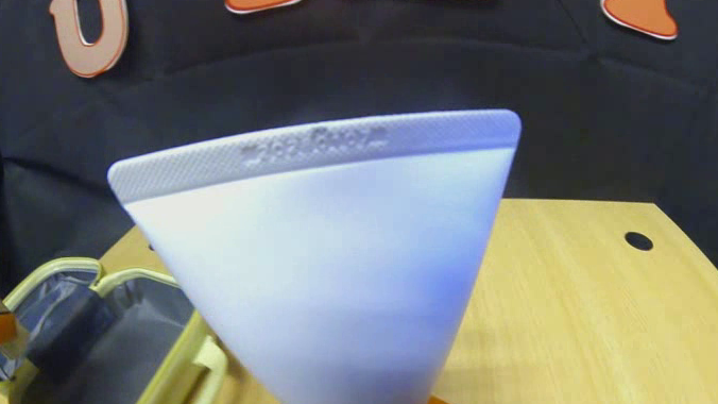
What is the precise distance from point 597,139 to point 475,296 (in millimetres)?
351

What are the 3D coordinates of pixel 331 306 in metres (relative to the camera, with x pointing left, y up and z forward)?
(0.005, -0.020, 0.056)

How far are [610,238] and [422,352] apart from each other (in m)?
0.51

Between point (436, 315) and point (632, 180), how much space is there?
62.6cm

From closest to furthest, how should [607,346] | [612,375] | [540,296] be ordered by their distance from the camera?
1. [612,375]
2. [607,346]
3. [540,296]

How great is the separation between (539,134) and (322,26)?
0.35 meters

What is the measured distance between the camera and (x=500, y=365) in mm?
273

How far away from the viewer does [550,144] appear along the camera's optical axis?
0.46m

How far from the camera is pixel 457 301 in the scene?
0.207 feet

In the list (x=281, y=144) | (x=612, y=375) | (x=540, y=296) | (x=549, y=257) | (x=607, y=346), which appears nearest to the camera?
(x=281, y=144)

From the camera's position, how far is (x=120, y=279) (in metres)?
0.36

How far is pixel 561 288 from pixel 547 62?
34.0cm

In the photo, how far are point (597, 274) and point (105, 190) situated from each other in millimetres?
929

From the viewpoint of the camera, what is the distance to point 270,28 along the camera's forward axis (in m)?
0.40

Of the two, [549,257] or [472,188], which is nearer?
[472,188]

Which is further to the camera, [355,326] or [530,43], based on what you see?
[530,43]

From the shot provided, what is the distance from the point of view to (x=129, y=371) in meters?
0.29

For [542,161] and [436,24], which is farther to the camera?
[542,161]

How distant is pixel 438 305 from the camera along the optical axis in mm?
61

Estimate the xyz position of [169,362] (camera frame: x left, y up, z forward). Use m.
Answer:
(0.172, -0.154, 0.236)

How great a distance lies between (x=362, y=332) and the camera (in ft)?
0.20

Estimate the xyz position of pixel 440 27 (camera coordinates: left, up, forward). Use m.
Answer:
(-0.101, 0.260, 0.377)

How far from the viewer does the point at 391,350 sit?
0.208ft
